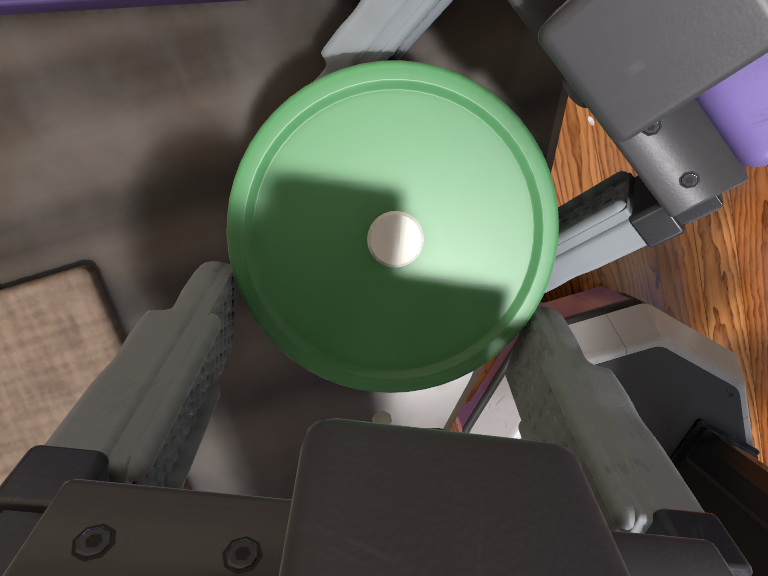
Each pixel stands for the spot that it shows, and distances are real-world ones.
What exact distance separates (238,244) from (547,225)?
8.7 centimetres

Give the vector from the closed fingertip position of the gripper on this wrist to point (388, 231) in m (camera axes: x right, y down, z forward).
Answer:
(0.003, -0.027, -0.019)

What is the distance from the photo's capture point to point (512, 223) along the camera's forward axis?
143mm

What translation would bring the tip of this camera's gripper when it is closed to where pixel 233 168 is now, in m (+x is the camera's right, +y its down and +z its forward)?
(-0.064, -0.063, 0.058)

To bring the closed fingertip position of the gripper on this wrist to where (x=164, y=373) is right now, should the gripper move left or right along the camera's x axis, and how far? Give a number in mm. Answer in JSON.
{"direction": "left", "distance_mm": 44}

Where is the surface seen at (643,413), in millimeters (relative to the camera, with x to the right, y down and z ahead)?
(426, 206, 816)

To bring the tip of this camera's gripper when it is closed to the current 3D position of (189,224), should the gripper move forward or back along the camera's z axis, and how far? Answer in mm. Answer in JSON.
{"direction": "forward", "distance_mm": 62}

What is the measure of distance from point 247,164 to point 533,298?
8.9 centimetres

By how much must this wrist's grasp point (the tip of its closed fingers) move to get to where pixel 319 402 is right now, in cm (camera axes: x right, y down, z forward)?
(-3.0, 4.5, 8.4)

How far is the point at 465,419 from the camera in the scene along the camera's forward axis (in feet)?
2.967

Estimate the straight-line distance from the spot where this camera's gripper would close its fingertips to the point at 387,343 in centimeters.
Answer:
1.1

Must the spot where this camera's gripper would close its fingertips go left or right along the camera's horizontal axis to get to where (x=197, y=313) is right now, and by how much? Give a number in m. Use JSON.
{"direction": "left", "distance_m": 0.044}

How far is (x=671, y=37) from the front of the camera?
0.097m

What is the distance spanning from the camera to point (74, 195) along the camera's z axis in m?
0.215

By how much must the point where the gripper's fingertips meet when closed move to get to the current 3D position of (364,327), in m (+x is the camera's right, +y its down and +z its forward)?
(-0.004, 0.001, -0.010)

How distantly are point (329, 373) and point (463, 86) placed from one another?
0.089 metres

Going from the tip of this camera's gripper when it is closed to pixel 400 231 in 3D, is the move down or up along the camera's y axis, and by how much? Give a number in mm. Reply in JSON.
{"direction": "up", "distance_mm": 27}

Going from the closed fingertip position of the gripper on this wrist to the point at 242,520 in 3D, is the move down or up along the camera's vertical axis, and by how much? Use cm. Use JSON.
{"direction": "down", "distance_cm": 2.0}

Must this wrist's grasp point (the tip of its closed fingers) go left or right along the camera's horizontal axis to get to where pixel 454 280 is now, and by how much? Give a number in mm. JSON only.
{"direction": "right", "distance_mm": 22}

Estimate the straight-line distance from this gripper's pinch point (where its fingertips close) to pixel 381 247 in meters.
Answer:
0.029
